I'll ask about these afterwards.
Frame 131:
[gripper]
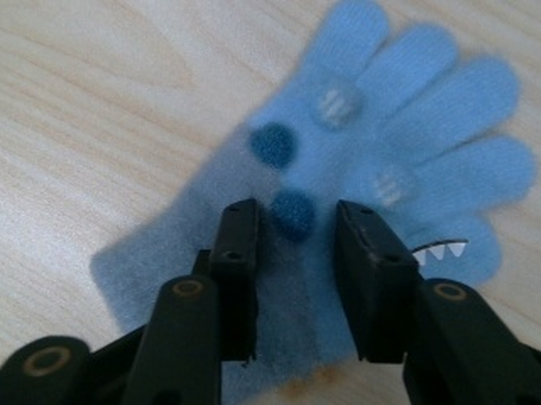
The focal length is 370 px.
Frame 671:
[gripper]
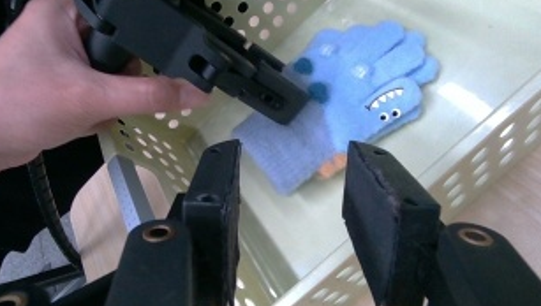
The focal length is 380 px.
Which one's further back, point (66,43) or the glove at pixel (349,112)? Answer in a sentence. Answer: That would be the glove at pixel (349,112).
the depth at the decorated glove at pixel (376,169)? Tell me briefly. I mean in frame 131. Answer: Depth: 0.107 meters.
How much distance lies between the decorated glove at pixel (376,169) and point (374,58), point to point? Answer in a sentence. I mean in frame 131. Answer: That's roughly 0.033 meters.
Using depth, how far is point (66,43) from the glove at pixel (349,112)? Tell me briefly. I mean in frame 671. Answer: About 0.161 meters apart.
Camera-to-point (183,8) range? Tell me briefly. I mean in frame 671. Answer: 0.219 meters or so.
